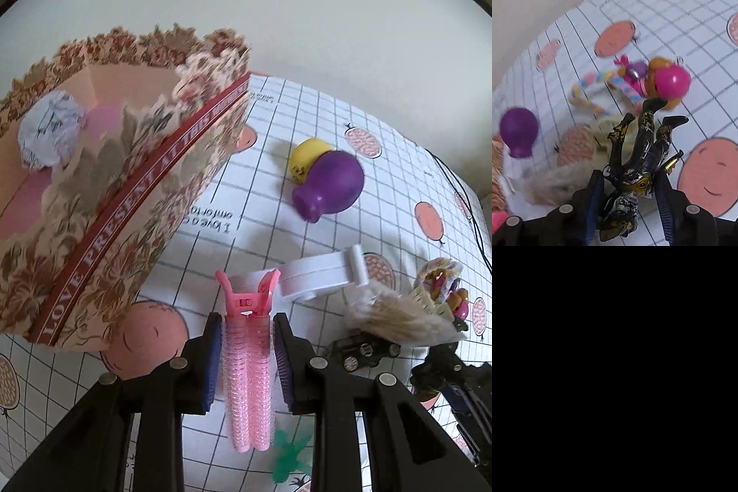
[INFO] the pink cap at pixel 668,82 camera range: 0.134 m
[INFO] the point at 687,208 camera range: 0.073 m
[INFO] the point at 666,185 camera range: 0.095 m
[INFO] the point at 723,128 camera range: 0.133 m
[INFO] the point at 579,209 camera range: 0.078 m
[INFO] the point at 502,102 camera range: 0.326 m
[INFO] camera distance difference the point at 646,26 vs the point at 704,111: 0.060 m
